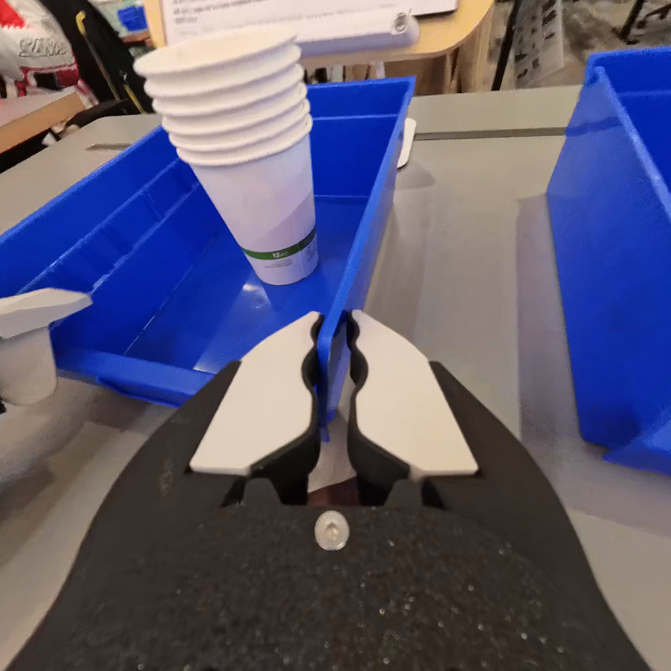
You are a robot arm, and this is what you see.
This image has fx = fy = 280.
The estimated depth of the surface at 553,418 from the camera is 6.5 inches.
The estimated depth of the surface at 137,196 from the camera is 9.1 inches.
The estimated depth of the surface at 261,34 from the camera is 5.9 inches.
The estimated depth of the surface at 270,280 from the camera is 10.0 inches.
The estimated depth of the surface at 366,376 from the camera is 3.5 inches.
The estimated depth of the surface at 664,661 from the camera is 4.3 inches.
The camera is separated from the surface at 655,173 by 4.8 inches.
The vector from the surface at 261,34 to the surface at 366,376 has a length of 7.5 inches.
